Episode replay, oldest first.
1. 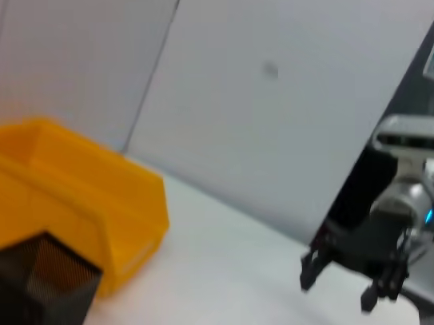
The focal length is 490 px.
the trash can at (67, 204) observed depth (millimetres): 496
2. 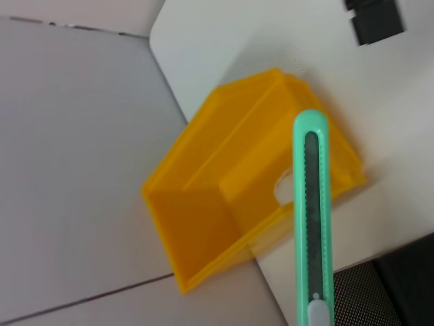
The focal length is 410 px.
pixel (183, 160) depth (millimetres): 469
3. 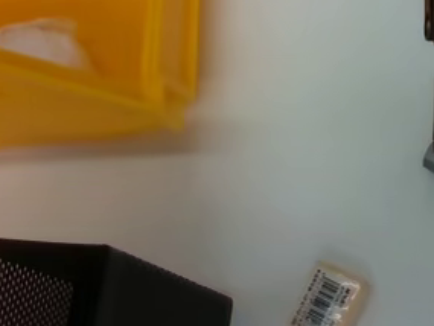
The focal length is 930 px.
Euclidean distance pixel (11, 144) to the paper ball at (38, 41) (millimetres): 53
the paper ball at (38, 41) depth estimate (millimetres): 402
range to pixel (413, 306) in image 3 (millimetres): 353
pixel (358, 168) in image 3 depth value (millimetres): 377
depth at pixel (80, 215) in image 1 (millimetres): 494
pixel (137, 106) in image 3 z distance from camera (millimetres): 345
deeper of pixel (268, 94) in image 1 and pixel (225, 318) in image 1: pixel (268, 94) in image 1
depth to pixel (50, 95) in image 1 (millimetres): 634
